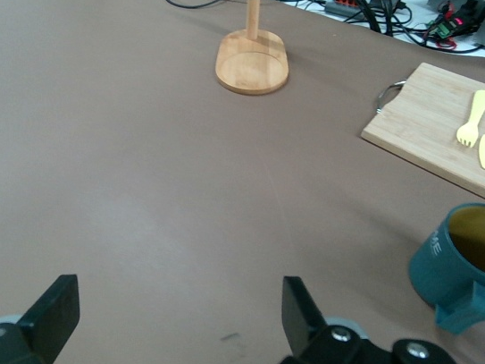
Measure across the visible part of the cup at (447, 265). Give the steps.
Real span: about 11.7 cm
Edges: (447, 215), (447, 330)
Apparent span = 330 - 215 = 115 px
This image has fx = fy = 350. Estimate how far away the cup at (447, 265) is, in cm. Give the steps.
Depth = focal length * real span / apparent span = 350 * 11.7 / 115 = 35.6 cm
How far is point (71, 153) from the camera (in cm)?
54.5
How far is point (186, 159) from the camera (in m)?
0.526
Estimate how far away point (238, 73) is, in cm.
64.7
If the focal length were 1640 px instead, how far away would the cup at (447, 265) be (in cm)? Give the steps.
Depth = focal length * real span / apparent span = 1640 * 11.7 / 115 = 166.9 cm
